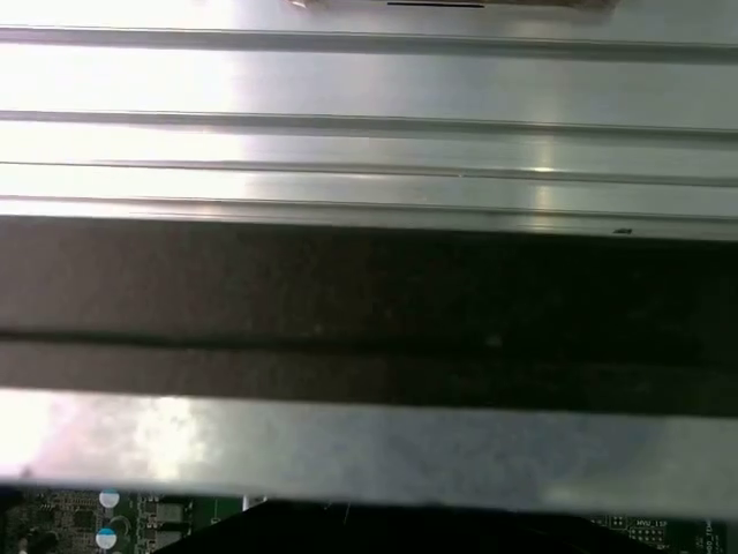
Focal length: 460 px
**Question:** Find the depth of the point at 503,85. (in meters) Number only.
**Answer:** 0.208

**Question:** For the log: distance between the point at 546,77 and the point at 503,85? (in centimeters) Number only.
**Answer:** 2.0

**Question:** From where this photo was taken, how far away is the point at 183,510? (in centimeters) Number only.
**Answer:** 17.3

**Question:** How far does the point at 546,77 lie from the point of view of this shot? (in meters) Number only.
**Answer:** 0.208

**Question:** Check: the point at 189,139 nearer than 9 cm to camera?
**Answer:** nope

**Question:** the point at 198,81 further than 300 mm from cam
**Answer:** nope

